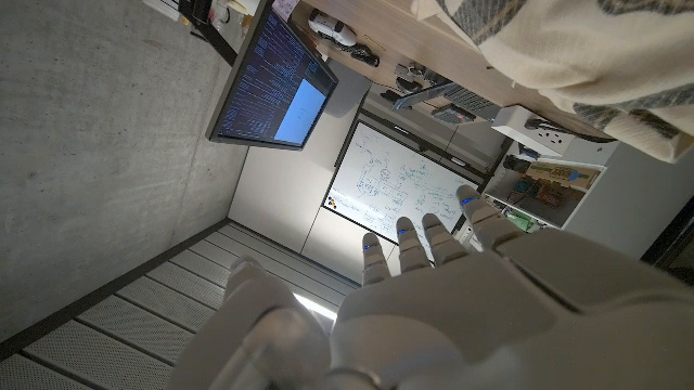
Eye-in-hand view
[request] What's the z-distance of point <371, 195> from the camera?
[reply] around 214.0 cm
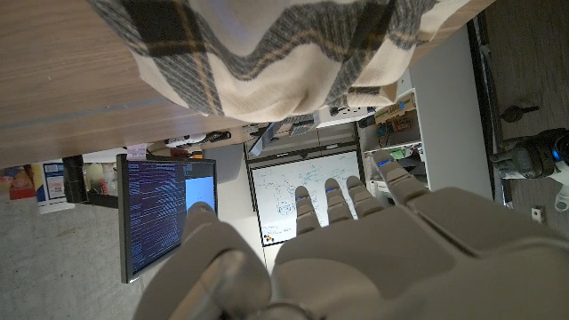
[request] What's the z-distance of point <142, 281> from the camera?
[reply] around 156.2 cm
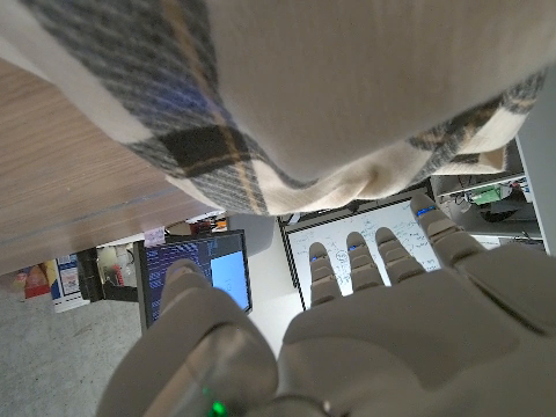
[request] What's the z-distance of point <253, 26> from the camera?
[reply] around 6.9 cm
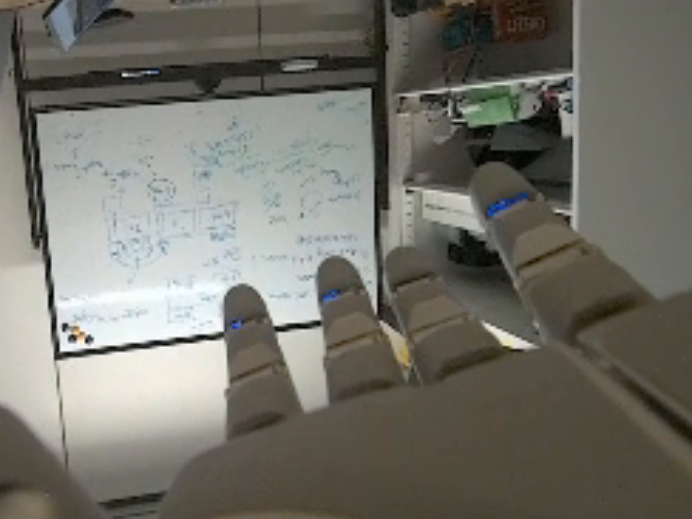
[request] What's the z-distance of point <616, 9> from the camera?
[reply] around 149.9 cm
